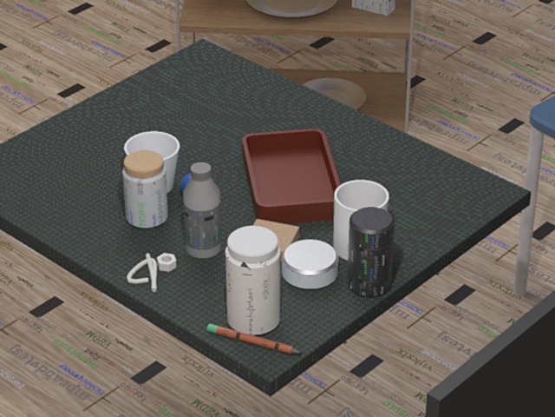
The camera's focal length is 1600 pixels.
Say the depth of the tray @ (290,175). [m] 2.61
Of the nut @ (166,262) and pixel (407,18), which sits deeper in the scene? pixel (407,18)
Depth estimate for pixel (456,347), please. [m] 3.33
